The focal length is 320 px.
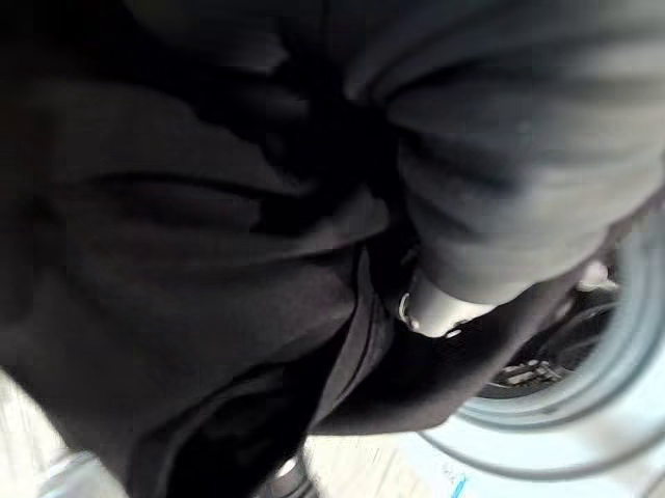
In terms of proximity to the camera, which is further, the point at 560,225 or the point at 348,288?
the point at 348,288

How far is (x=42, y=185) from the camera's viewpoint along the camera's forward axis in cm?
7.7

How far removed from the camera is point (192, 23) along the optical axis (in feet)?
0.226

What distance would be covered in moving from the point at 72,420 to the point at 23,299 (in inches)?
1.44

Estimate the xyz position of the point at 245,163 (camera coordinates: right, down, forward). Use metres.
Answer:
(-0.024, -0.027, 0.084)

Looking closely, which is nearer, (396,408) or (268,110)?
(268,110)

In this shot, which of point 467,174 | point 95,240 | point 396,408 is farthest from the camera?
point 396,408

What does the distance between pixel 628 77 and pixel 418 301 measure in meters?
0.066

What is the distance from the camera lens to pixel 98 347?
0.090 m

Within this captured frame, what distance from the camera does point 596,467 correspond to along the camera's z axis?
279 mm

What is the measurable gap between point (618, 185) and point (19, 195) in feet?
0.439

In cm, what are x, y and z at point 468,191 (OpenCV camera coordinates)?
(2.5, -1.5, 6.2)

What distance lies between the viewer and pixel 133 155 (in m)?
0.078

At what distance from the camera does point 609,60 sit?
0.136 ft

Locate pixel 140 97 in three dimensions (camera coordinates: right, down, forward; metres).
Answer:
(-0.050, -0.043, 0.082)

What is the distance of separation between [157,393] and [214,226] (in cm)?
4.8

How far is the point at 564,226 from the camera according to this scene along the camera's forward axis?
0.207 feet

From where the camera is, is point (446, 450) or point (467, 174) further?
point (446, 450)

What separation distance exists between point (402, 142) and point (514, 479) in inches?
15.51

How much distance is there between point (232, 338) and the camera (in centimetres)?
7.7

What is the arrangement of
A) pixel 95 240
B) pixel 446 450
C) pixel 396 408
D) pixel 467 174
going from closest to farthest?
pixel 467 174
pixel 95 240
pixel 396 408
pixel 446 450

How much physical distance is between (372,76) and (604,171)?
44 millimetres

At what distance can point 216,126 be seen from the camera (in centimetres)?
8.5
